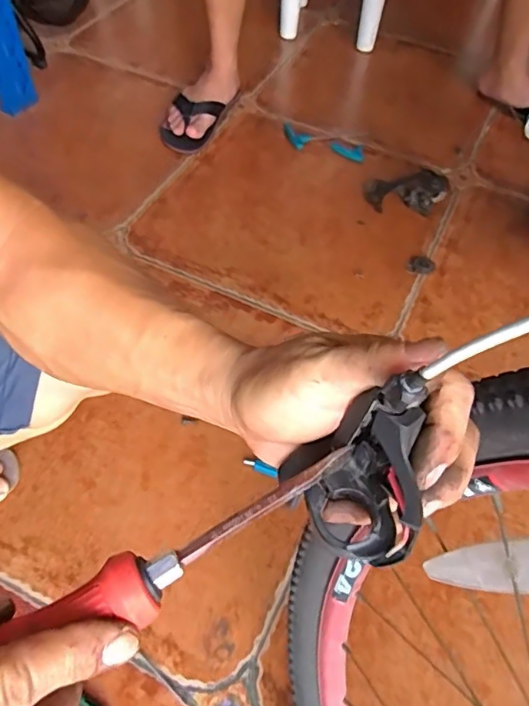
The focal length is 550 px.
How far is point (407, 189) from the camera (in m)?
0.984
